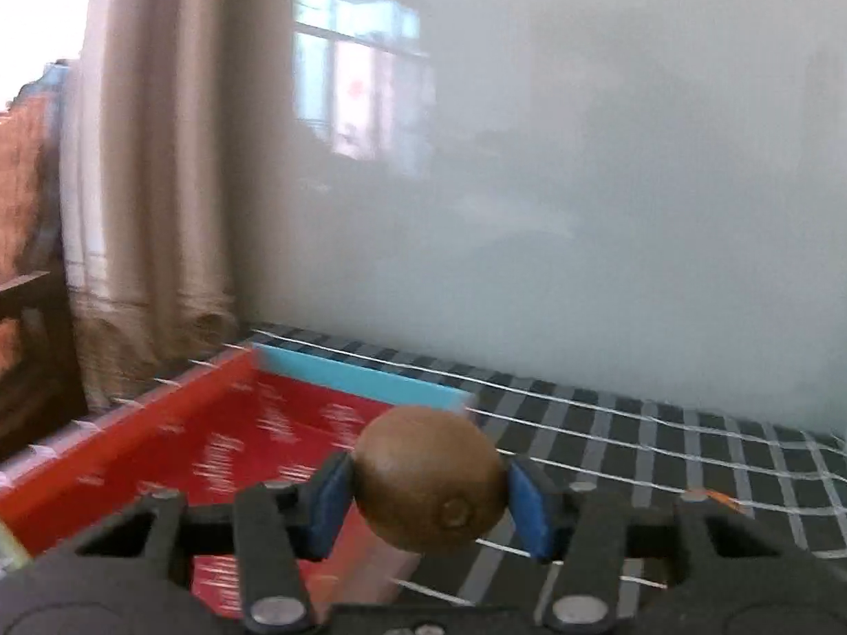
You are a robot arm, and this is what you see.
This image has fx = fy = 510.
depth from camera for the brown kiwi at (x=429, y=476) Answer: 111 millimetres.
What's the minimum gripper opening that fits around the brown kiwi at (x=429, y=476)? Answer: 36 millimetres.
